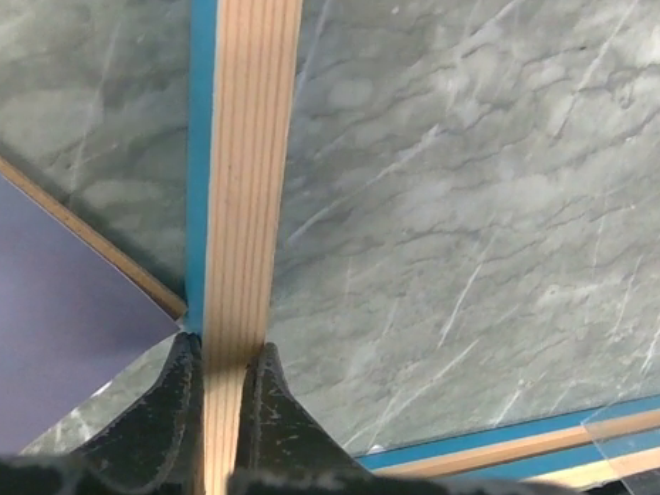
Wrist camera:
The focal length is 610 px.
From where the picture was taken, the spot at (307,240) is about 15.7 cm away.
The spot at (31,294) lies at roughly 13.2 cm from the camera.
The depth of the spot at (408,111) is 14.9 cm.
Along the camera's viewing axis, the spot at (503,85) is 15.6 cm out.
